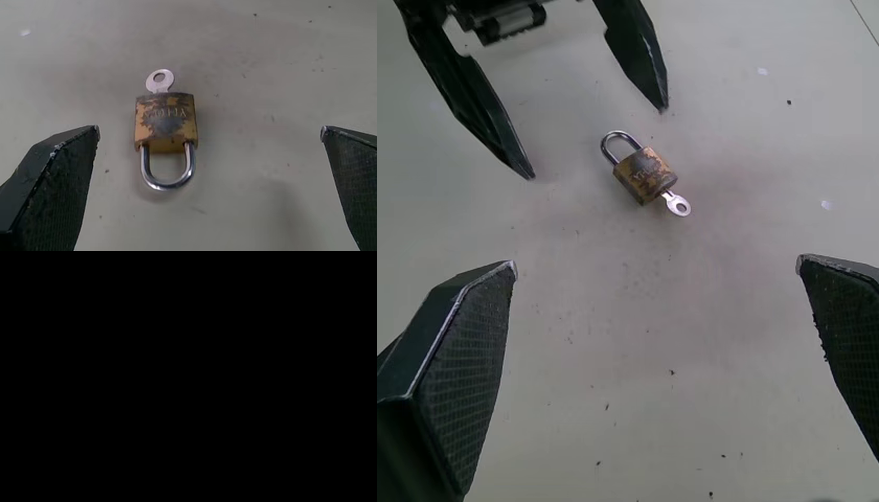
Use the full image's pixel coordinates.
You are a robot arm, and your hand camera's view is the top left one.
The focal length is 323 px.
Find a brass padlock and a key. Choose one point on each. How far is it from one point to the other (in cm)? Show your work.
Brass padlock: pixel (166, 121), depth ≈ 11.9 cm
Key: pixel (160, 81), depth ≈ 14.1 cm
Difference in the image plane ≈ 1.8 cm
Depth difference = 14.1 − 11.9 = 2.2 cm
Total distance = √(difference in the image plane² + depth difference²) = √(1.8² + 2.2²) = 2.8 cm
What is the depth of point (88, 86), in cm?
13.8
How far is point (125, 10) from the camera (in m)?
0.175
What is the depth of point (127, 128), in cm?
12.4
